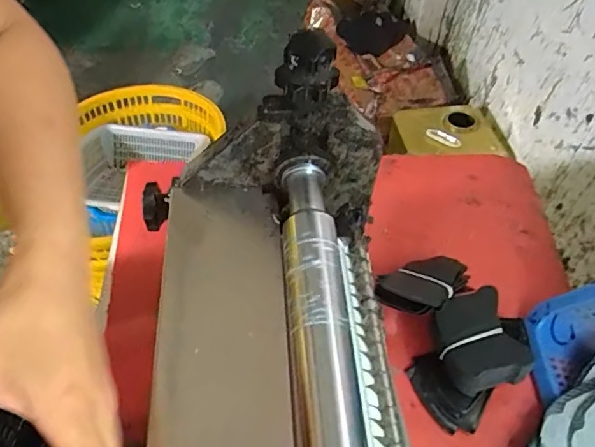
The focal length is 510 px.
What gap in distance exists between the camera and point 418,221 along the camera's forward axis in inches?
27.38

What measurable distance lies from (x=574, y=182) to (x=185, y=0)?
1918 mm

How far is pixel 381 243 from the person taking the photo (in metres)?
0.663

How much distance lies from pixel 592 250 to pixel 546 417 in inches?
24.97

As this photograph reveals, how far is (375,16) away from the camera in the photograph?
6.096ft

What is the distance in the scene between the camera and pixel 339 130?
417 millimetres

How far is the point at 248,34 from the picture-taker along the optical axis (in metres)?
2.331

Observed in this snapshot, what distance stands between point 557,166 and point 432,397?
0.809 metres

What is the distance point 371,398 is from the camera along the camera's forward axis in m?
0.398

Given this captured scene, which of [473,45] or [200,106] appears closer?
[200,106]

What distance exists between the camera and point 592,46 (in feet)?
3.375

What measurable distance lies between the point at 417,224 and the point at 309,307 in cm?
37.1

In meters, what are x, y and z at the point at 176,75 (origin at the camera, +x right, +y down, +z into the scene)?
(-0.506, -0.615, 2.042)

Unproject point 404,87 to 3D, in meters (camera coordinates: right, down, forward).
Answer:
(0.323, -0.420, 1.577)

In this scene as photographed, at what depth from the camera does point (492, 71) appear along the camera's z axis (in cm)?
151.1

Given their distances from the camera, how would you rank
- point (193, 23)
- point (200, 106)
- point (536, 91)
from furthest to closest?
1. point (193, 23)
2. point (200, 106)
3. point (536, 91)

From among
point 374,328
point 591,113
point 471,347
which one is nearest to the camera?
point 374,328

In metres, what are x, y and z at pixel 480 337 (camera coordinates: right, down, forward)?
(0.182, 0.114, 0.537)

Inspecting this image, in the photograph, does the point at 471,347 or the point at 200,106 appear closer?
the point at 471,347

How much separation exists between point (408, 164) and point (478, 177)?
0.096 m

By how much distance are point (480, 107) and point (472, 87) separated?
79 mm

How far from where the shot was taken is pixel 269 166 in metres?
0.447

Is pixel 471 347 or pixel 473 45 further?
pixel 473 45
